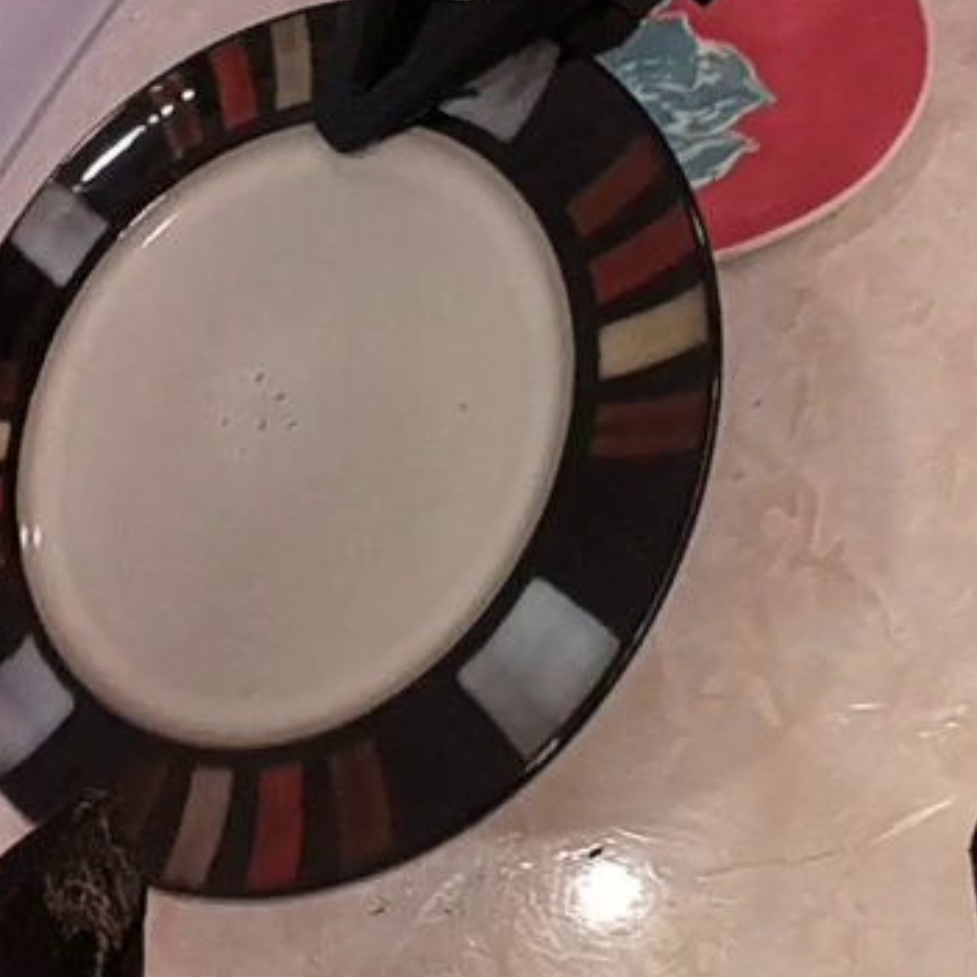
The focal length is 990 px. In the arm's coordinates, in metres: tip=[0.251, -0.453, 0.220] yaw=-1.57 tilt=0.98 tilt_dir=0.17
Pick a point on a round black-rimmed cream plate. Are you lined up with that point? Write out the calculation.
Round black-rimmed cream plate: pixel (318, 449)
Going straight down, the gripper lands at: (730, 847)
Gap right in the picture: about -0.075 m
Gap up in the picture: about 0.089 m
Picture right, in the arm's axes = (cos(yaw), sin(yaw)) = (cos(-1.57), sin(-1.57)) = (0.001, -1.000)
Picture up, in the arm's axes = (-sin(yaw), cos(yaw)) = (1.000, 0.001)
Move = gap right * picture right + gap up * picture up = -0.075 * (0.001, -1.000) + 0.089 * (1.000, 0.001) = (0.089, 0.075) m
New position = tip + move = (0.251, -0.453) + (0.089, 0.075) = (0.340, -0.378) m
Length of the move = sqrt(0.089^2 + 0.075^2) = 0.116 m
Lined up (within 0.02 m)? 0.116 >= 0.02, so no
